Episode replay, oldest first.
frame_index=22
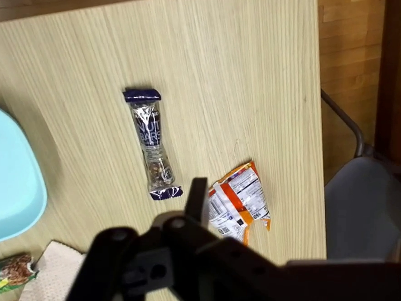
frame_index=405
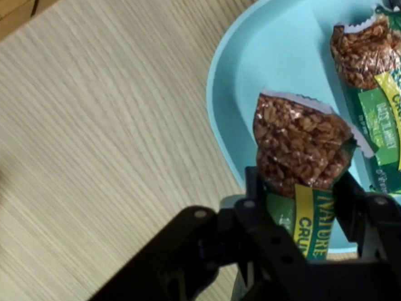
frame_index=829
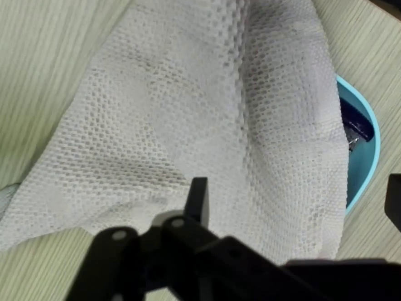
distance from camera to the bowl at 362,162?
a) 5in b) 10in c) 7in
b
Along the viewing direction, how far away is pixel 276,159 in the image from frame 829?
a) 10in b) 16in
a
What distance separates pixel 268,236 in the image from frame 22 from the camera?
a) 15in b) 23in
b
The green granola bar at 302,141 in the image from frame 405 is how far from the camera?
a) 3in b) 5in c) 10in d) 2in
b
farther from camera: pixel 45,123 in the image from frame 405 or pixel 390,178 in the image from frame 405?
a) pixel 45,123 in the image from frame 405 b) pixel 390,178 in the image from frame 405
a
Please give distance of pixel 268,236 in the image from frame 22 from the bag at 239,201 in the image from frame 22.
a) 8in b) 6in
b
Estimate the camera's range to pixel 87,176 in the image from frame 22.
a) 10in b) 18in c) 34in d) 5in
b
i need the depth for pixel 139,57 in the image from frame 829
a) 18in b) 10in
b
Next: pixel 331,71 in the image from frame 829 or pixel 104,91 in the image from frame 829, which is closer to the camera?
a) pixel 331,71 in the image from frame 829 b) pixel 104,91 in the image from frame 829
a
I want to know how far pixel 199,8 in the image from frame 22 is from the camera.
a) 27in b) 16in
b
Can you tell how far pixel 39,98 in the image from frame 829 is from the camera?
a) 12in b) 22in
a
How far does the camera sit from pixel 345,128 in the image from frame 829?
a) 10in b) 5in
a
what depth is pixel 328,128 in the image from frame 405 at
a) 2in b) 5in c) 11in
b
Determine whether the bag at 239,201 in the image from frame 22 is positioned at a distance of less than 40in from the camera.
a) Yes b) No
a
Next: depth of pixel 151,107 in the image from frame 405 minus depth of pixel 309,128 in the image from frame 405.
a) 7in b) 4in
b
